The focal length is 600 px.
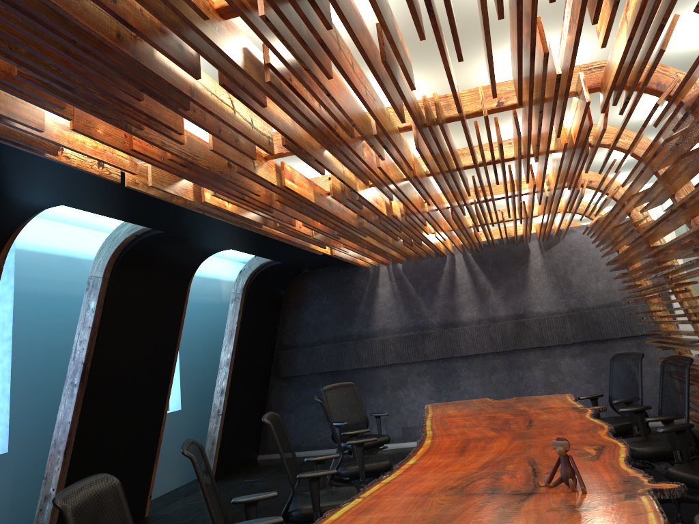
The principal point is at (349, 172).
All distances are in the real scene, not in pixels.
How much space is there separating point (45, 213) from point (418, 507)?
222 inches

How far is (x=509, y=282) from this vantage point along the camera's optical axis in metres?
9.82

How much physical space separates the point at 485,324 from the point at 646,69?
21.9ft

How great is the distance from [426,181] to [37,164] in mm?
3173

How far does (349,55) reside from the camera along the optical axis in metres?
3.03

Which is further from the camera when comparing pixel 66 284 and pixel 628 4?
pixel 66 284

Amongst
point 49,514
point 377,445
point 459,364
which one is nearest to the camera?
point 49,514

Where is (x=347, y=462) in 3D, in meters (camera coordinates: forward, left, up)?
(5.87, 0.02, -2.85)

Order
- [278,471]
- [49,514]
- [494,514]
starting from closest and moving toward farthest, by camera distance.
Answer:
[494,514]
[49,514]
[278,471]

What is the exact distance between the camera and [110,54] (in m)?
2.47

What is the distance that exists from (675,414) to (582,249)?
4.96 metres

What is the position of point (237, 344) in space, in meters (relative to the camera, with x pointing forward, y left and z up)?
(9.21, 1.72, -2.65)

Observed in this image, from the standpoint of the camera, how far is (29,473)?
6.29 m

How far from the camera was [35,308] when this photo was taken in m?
6.78

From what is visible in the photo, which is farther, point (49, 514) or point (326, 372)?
point (326, 372)

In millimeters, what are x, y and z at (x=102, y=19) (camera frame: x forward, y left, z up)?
(2339, 967, 597)

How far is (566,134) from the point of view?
483 centimetres

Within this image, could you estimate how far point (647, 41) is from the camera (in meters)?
3.19

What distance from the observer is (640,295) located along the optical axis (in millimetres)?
7142

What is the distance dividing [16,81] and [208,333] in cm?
849

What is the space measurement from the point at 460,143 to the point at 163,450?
617 cm

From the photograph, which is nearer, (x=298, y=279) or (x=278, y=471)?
(x=278, y=471)

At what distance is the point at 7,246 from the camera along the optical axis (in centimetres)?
501
